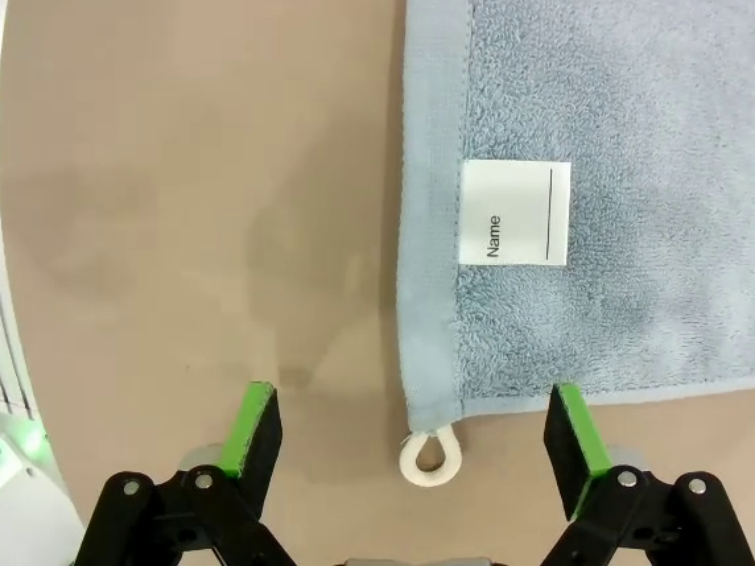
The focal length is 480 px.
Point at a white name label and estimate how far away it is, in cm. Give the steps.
Location: (516, 210)
Edge pixels: (512, 264), (516, 160)
Span in the image = √((516 - 512)² + (264 - 160)²) = 104 px
Physical span ≈ 3.2 cm
Depth = focal length · physical span / span in the image = 480 · 3.2 / 104 = 14.8 cm
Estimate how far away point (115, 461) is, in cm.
16.4
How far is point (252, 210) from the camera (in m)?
0.138
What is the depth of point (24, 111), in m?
0.124
